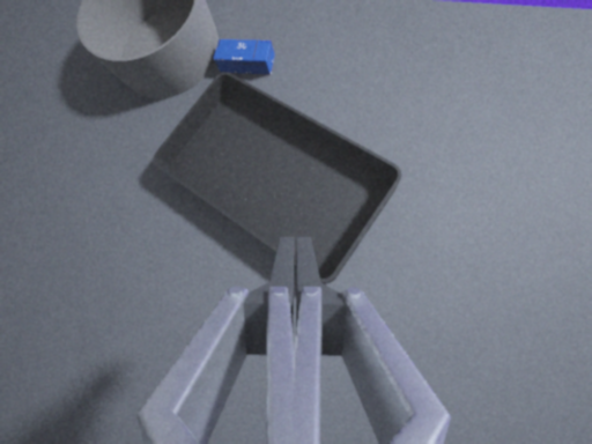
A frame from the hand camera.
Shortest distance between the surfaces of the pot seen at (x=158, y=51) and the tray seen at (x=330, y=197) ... 4.4 cm
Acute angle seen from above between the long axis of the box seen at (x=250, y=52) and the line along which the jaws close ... 9 degrees
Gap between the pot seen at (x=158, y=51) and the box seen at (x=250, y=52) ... 1.0 cm
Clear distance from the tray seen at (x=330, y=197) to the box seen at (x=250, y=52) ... 2.7 cm
